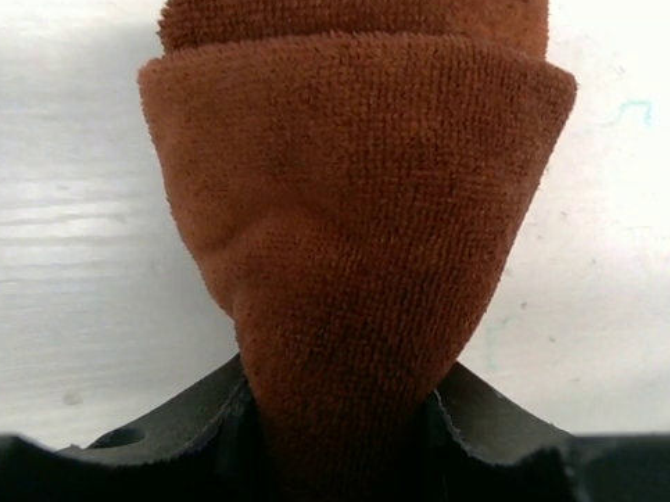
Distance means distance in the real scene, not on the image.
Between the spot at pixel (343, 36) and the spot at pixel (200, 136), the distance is 28 mm.
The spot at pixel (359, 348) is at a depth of 87 mm.
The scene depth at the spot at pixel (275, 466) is 93 mm.
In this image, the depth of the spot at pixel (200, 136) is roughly 89 mm.
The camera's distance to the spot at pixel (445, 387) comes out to 92 mm.
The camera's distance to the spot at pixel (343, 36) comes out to 79 mm.
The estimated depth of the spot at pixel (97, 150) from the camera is 143 mm.
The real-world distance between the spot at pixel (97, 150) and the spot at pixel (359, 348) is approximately 95 mm.
